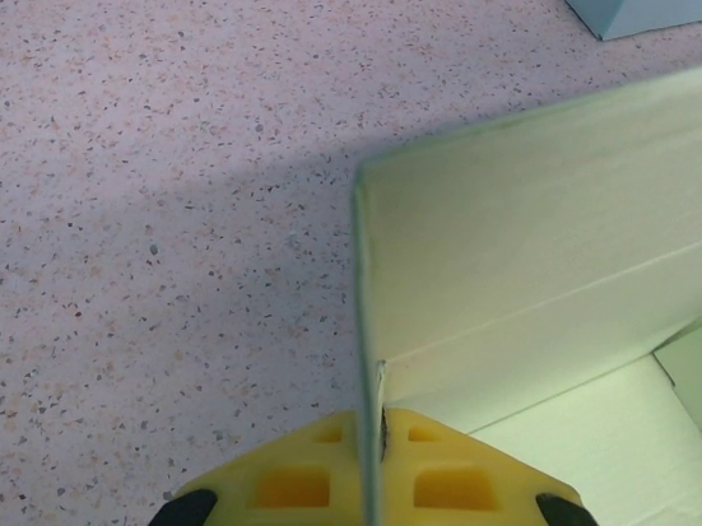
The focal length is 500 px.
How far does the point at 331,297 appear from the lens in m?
0.227

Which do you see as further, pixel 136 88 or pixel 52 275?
pixel 136 88

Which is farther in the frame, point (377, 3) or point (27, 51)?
point (377, 3)

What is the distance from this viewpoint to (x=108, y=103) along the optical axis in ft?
0.870

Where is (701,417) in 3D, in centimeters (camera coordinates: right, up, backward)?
(14.6, -6.4, -20.0)

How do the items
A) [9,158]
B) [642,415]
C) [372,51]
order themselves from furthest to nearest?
[372,51] → [9,158] → [642,415]

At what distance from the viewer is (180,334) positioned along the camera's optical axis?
0.215 metres

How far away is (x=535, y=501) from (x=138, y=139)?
10.03 inches

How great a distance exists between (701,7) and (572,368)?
301mm

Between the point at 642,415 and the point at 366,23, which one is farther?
the point at 366,23

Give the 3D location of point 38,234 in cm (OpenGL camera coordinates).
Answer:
(-14.3, 1.3, -23.0)

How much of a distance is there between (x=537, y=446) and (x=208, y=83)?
24.6cm

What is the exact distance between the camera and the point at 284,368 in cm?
21.2

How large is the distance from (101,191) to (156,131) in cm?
4.3

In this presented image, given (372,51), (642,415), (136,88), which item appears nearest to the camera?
(642,415)

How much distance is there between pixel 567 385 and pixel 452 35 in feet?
0.738

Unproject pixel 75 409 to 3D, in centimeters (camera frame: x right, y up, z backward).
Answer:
(-10.9, -5.8, -19.9)

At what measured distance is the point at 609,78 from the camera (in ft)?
0.995

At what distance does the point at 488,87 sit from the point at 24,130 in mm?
253

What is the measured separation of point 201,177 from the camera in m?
0.250

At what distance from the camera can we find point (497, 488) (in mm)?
64

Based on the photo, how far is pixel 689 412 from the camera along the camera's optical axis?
0.204 m

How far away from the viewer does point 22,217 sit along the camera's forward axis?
234 mm
